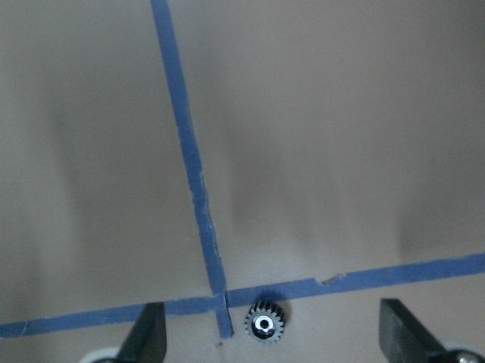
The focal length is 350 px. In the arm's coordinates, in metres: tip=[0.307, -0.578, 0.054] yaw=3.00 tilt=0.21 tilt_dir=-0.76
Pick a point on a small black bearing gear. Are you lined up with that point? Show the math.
Small black bearing gear: pixel (265, 318)
Going straight down, the gripper lands at: (279, 275)
Offset right in the image ≈ -0.009 m
Offset up in the image ≈ -0.028 m
Image right, in the arm's axes = (cos(yaw), sin(yaw)) = (cos(3.00), sin(3.00)) = (-0.990, 0.141)
Image up, in the arm's axes = (-sin(yaw), cos(yaw)) = (-0.141, -0.990)
Move = offset right * image right + offset up * image up = -0.009 * (-0.990, 0.141) + (-0.028) * (-0.141, -0.990) = (0.013, 0.026) m
Goal = tip + move = (0.307, -0.578) + (0.013, 0.026) = (0.320, -0.552) m
Length of the move = sqrt(0.013^2 + 0.026^2) = 0.029 m
Lined up (within 0.02 m)? 0.029 >= 0.02, so no
